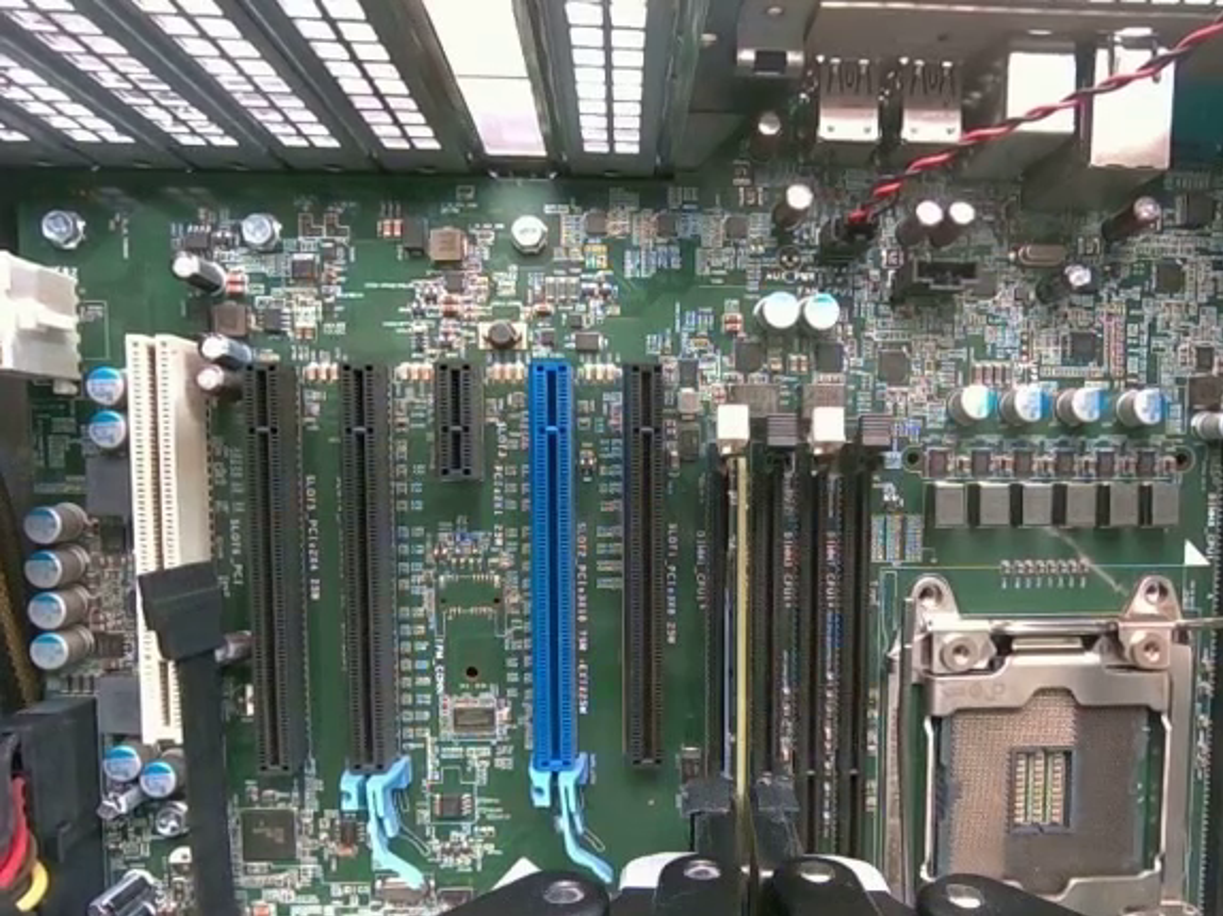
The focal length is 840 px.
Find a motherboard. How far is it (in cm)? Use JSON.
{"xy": [599, 499], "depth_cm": 19.2}
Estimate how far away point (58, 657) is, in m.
0.179
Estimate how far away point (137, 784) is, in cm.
18.4
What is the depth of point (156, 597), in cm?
16.4
